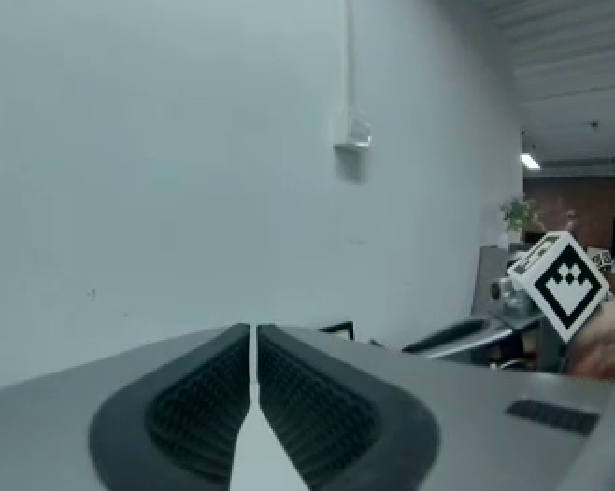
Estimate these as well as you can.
Seen from the camera, pixel (128,314) lies at a depth of 411mm.
Comparing how far pixel (339,178) and pixel (64,245) are from the camera, the farther is pixel (339,178).
Of pixel (477,286) and pixel (157,98), the camera is closer to pixel (157,98).
